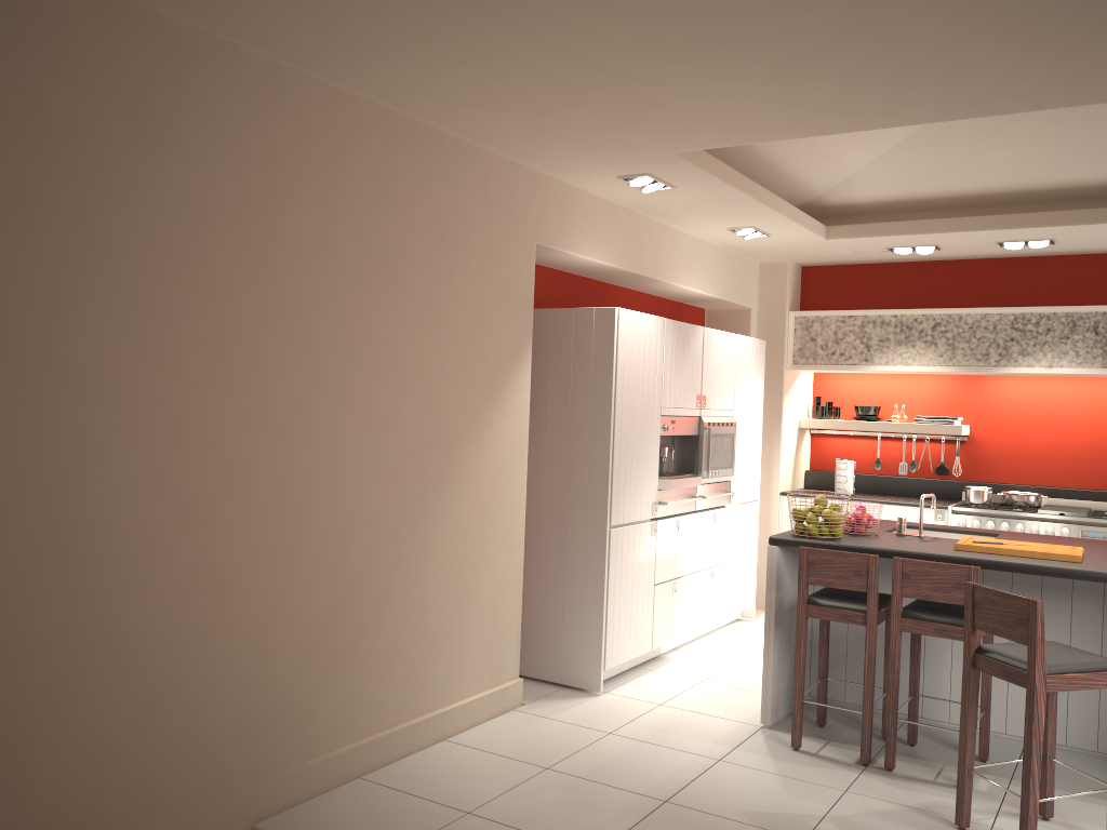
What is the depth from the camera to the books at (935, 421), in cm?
815.6
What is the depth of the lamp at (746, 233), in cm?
699.3
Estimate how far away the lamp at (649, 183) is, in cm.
557.9
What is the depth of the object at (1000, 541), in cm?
490.5
